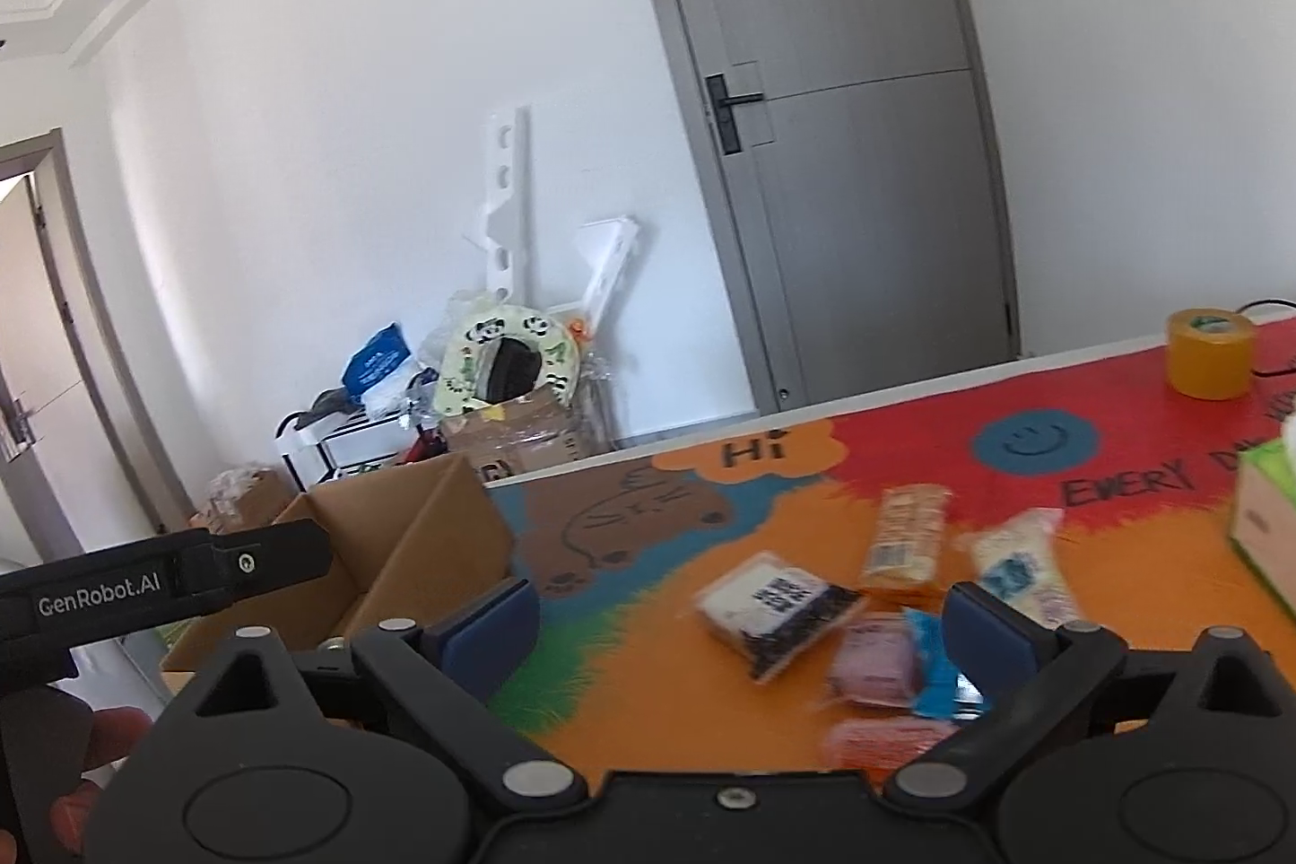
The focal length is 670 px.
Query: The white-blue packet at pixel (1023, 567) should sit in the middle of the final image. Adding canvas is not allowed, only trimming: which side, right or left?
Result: left
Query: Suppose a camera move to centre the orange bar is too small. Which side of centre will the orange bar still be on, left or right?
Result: right
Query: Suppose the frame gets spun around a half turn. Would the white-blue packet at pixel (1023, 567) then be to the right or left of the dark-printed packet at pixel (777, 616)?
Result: left
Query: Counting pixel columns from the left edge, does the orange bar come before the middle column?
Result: no
